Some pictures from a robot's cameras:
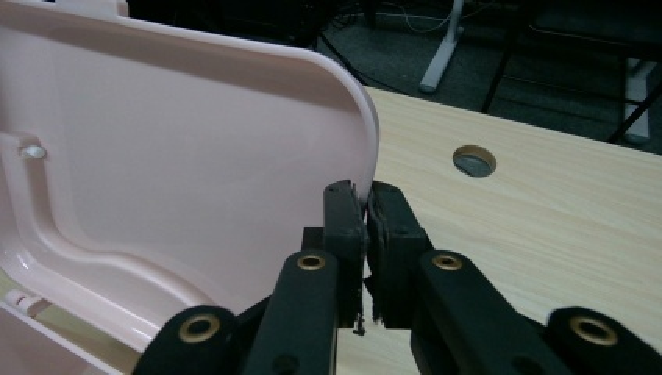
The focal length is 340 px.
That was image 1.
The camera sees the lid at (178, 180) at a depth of 17.5 cm.
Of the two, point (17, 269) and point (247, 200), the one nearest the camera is point (247, 200).
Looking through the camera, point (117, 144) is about 18.2 cm away.
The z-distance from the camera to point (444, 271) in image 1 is 6.9 cm.
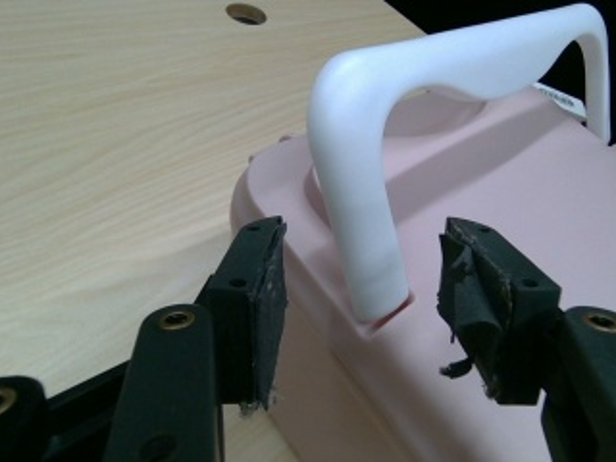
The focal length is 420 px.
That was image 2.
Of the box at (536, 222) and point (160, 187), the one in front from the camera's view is the box at (536, 222).
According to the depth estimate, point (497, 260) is 8.1 cm from the camera.
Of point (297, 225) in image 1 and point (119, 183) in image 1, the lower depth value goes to point (297, 225) in image 1.
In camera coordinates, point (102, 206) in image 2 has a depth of 30.1 cm.
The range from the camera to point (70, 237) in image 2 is 28.1 cm.
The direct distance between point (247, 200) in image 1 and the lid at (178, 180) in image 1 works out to 4.1 cm.
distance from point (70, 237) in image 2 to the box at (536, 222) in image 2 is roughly 27.9 cm
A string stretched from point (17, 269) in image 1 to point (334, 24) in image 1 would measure 183.8 cm.
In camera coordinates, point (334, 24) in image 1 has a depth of 178.2 cm.
